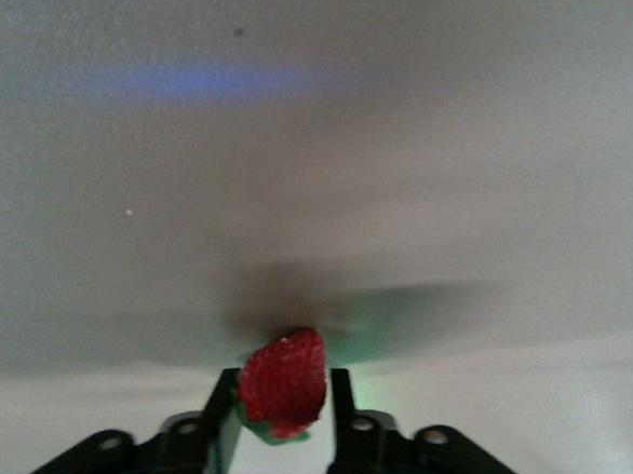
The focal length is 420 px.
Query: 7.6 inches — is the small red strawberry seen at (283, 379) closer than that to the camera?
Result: Yep
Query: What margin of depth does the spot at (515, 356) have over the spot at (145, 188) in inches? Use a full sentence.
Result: Behind the spot at (145, 188), at a greater camera distance, sits the spot at (515, 356), by 2.6 inches.
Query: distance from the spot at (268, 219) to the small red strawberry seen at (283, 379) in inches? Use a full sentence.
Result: The small red strawberry seen at (283, 379) lies at a distance from the spot at (268, 219) of about 2.2 inches.
